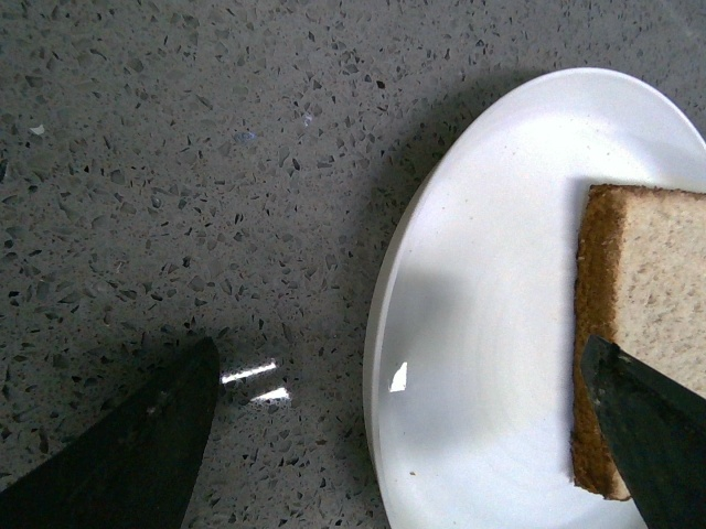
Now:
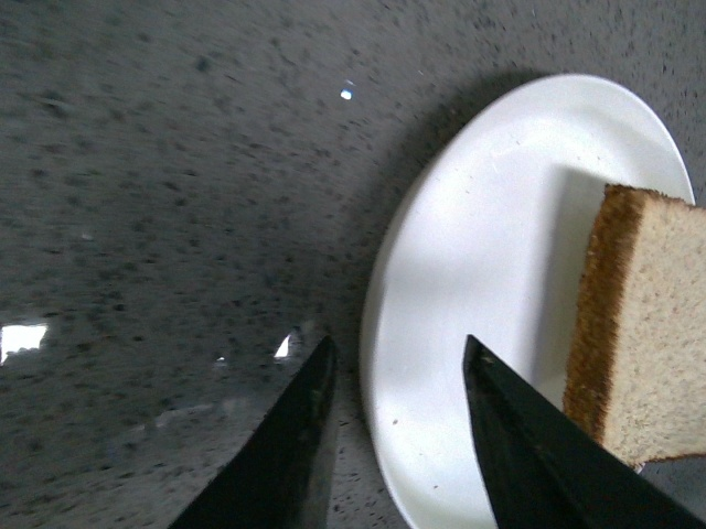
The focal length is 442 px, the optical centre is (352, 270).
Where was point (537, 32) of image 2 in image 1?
out of view
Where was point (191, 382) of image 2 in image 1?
out of view
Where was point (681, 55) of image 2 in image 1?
out of view
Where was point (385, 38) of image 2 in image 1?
out of view
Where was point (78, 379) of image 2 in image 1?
out of view
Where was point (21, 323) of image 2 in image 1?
out of view
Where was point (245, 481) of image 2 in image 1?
on the gripper
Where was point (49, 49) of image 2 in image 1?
out of view
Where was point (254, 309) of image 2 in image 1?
out of view
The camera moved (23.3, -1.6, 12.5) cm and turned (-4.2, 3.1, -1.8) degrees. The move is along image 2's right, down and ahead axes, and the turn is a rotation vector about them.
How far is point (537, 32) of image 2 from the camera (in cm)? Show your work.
In image 1: out of view, so can't triangulate
Estimated depth ≈ 15.9 cm
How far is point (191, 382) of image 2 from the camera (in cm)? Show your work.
In image 1: out of view, so can't triangulate
Estimated depth ≈ 11.0 cm
